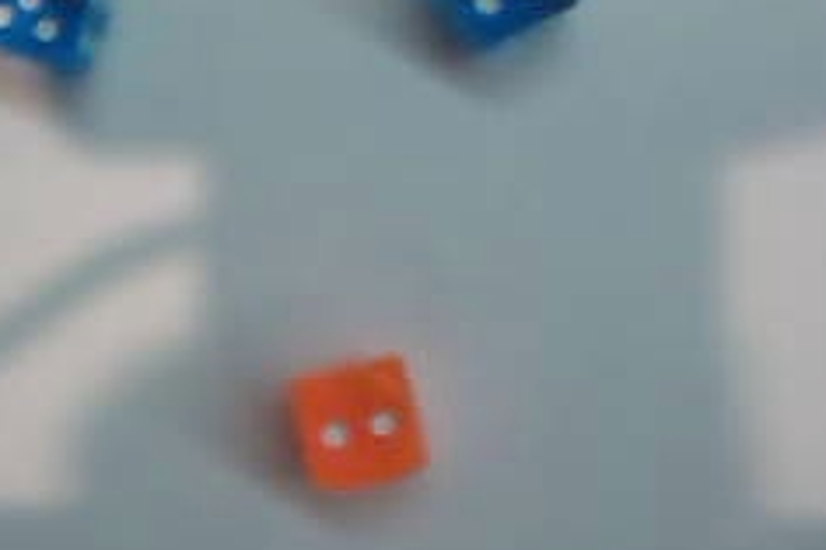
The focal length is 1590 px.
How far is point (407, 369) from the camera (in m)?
0.163
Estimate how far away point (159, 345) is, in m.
0.171
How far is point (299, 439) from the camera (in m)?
0.170
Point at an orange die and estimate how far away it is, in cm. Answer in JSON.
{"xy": [358, 425], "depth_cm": 15.9}
